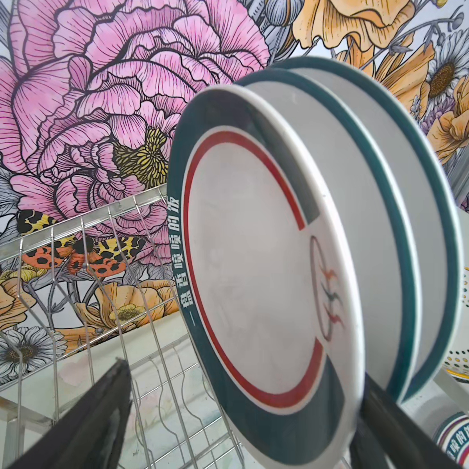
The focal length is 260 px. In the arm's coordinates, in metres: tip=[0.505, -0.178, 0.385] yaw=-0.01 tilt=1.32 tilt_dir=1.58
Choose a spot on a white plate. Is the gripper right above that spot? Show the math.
White plate: pixel (392, 127)
Going straight down, the gripper lands at: (245, 437)
Gap right in the image ~ 0.060 m
Gap up in the image ~ 0.050 m
Image right, in the arm's axes = (cos(yaw), sin(yaw)) = (cos(-0.01), sin(-0.01)) = (1.000, -0.010)
Image up, in the arm's axes = (-sin(yaw), cos(yaw)) = (0.010, 1.000)
Move = gap right * image right + gap up * image up = 0.060 * (1.000, -0.010) + 0.050 * (0.010, 1.000) = (0.060, 0.049) m
Goal = tip + move = (0.505, -0.178) + (0.060, 0.049) = (0.565, -0.129) m
Distance to move = sqrt(0.060**2 + 0.049**2) = 0.077 m
Lined up (within 0.02 m)? 0.077 >= 0.02, so no
